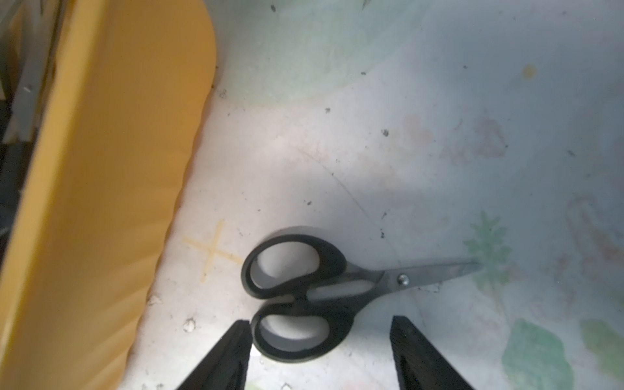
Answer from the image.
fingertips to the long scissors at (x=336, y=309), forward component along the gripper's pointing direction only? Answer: About 15 mm.
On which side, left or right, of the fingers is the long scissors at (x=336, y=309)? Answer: Right.
